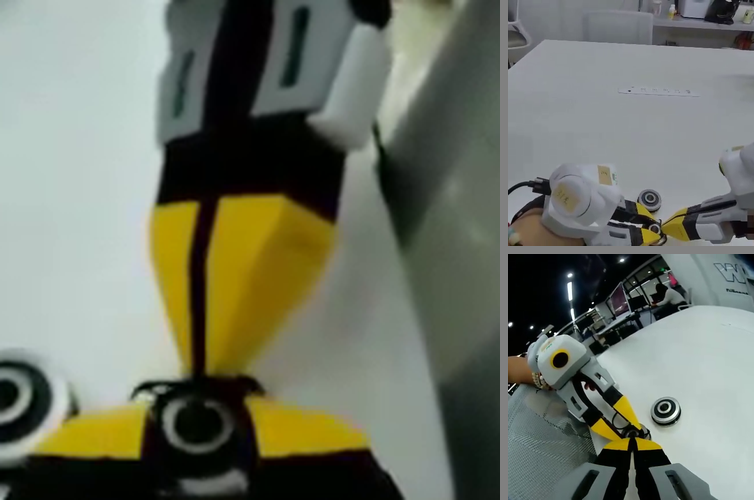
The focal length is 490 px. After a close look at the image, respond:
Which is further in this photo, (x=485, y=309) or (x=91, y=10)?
(x=91, y=10)

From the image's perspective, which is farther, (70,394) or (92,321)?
(92,321)

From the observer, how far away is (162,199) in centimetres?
15.3

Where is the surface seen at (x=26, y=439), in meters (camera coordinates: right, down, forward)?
(-0.060, 0.055, 0.120)

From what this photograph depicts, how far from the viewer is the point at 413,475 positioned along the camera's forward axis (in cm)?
13.6

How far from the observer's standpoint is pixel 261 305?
0.14 metres

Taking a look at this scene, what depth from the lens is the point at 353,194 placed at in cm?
25.1

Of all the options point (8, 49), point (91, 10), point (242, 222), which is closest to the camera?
point (242, 222)

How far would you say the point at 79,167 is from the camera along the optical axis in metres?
0.27

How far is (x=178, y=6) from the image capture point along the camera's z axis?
16.2cm

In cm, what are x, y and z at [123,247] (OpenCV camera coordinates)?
(-5.6, 0.0, 21.4)

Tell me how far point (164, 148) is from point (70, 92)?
9.57 inches

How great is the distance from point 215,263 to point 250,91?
0.05 meters

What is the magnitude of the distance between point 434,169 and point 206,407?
18.0 cm

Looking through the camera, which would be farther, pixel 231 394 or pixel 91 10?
pixel 91 10

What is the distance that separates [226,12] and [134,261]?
4.42 inches

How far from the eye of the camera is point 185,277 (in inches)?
5.52

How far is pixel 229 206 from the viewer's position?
135mm

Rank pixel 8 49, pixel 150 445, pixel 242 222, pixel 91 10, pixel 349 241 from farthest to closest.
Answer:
pixel 91 10 → pixel 8 49 → pixel 349 241 → pixel 242 222 → pixel 150 445

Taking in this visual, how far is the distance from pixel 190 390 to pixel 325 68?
0.315ft

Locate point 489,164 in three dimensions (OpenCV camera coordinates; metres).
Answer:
(0.116, -0.036, 0.213)

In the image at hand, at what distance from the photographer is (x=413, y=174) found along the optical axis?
0.26 metres

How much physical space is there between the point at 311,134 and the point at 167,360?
0.307 feet
